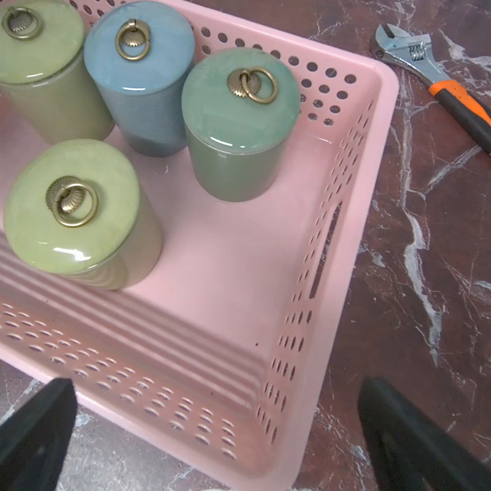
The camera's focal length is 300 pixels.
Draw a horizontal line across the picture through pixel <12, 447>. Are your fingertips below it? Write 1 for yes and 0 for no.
0

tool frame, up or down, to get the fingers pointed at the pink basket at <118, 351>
down

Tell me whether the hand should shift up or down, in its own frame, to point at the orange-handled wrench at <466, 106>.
up

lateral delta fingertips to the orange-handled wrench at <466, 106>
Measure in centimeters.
right by 23.5cm

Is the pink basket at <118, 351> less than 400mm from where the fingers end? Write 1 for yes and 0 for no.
1

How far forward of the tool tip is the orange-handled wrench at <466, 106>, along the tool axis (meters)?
about 0.238m

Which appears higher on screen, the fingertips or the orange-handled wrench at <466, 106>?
the orange-handled wrench at <466, 106>

